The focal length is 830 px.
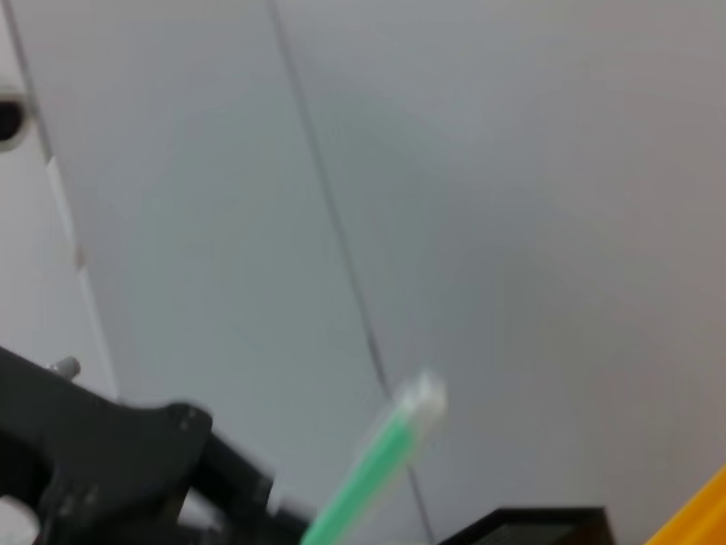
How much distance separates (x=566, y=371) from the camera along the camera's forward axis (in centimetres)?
66.3

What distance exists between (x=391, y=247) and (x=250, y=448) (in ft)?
0.99

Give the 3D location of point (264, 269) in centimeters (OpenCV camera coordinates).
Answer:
(-10.2, -0.3, 85.7)

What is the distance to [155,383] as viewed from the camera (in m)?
0.98

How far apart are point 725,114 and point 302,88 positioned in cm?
38.4

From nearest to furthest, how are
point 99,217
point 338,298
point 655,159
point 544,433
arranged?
point 655,159, point 544,433, point 338,298, point 99,217

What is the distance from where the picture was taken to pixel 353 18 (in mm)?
744

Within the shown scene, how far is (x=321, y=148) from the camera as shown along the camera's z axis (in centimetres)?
78.7

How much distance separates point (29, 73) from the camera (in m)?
1.05

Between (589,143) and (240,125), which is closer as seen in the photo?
(589,143)

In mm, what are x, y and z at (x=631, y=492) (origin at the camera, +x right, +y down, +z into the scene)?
(206, 169, 642)

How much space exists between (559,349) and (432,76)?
250 millimetres

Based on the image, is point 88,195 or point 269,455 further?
point 88,195

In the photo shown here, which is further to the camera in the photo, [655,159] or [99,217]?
[99,217]

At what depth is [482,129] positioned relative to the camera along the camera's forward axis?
26.76 inches

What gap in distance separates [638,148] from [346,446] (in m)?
0.40

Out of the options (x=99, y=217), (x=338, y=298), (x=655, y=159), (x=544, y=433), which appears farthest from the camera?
(x=99, y=217)

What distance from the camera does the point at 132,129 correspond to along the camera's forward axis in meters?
0.95

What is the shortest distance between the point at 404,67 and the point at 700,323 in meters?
0.32

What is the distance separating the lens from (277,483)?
0.89m

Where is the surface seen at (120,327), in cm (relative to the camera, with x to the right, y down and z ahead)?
(-29.3, 6.6, 100.9)

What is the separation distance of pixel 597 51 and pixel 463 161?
139 millimetres

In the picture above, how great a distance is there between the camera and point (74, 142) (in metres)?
1.01
